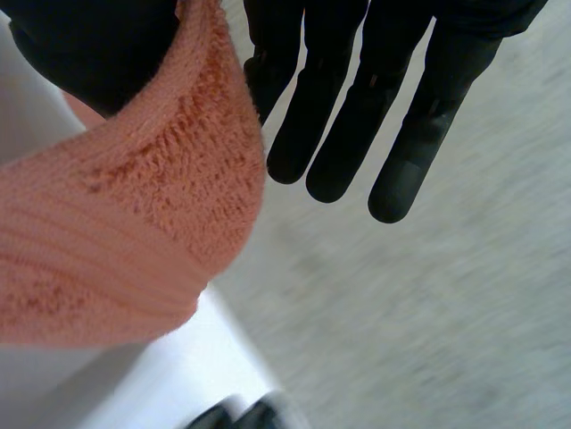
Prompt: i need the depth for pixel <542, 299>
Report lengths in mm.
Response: 503

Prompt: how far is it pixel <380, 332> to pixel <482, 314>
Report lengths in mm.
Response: 150

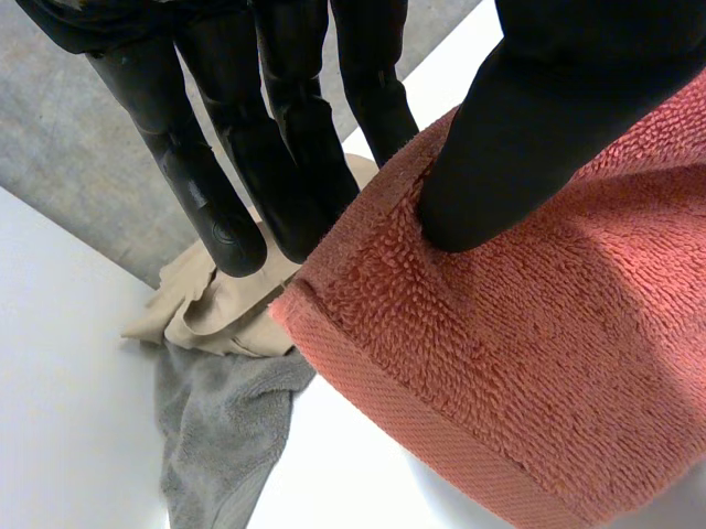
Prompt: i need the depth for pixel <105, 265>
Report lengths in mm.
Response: 691

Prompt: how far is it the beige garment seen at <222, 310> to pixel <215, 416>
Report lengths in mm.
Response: 96

